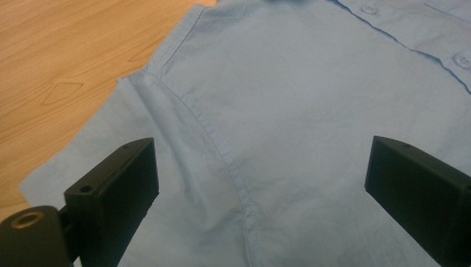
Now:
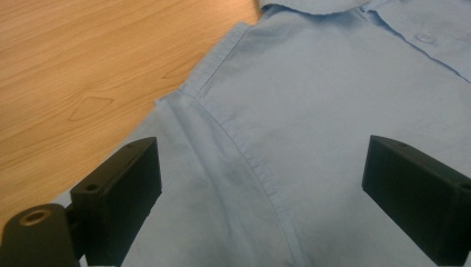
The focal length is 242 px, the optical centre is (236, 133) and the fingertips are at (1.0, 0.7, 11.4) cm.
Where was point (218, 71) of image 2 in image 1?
[178, 51]
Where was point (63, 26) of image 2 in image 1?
[33, 18]
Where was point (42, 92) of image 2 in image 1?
[16, 81]
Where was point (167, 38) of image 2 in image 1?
[131, 24]
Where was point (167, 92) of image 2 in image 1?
[130, 72]
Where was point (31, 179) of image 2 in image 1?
[10, 158]
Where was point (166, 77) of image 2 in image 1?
[131, 60]
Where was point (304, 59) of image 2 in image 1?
[258, 35]
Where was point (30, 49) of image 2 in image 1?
[2, 41]
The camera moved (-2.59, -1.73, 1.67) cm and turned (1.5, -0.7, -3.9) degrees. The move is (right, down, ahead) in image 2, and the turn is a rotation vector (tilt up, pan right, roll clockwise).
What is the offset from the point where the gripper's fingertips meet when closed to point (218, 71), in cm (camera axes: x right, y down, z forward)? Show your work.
Match in image 1: (178, 51)
Lens distortion: small
Corrected for the turn = (178, 51) rotated by (-1.5, 0.7, 3.9) degrees = (187, 55)
Disparity in x = 187 - 218 = -31 px
Pixels from centre = 187 - 236 = -49 px
Depth = (focal length * move right - pixels from centre * move ahead) / disparity = (242 * (-2.59) - (-49) * 1.67) / (-31) = (-626.78 - (-81.83)) / (-31) = -544.95 / (-31) = 17.6 cm
Right of the camera = (x - centre x) * depth / focal length = (218 - 236) * 17.6 / 242 = -1.3 cm
Down from the camera = (y - centre y) * depth / focal length = (71 - 133) * 17.6 / 242 = -4.5 cm
From the fingertips = (right, down, depth) - fingertips = (-1.3, -4.5, 17.6) - (1.0, 0.7, 11.4) = (-2.3, -5.2, 6.2) cm
Between the fingers? no
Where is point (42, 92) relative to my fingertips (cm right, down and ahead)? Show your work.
Match in image 1: (16, 81)
Lens distortion: small
Corrected for the turn = (16, 81) rotated by (-1.5, 0.7, 3.9) degrees = (26, 74)
Disparity in y = 74 - 92 = -18 px
Pixels from centre = 74 - 133 = -59 px
Depth = (focal length * move down - pixels from centre * move ahead) / disparity = (242 * (-1.73) - (-59) * 1.67) / (-18) = (-418.66 - (-98.53)) / (-18) = -320.13 / (-18) = 17.8 cm
Right of the camera = (x - centre x) * depth / focal length = (42 - 236) * 17.8 / 242 = -14.3 cm
Down from the camera = (y - centre y) * depth / focal length = (92 - 133) * 17.8 / 242 = -3.0 cm
From the fingertips = (right, down, depth) - fingertips = (-14.3, -3.0, 17.8) - (1.0, 0.7, 11.4) = (-15.3, -3.7, 6.4) cm
Between the fingers? no
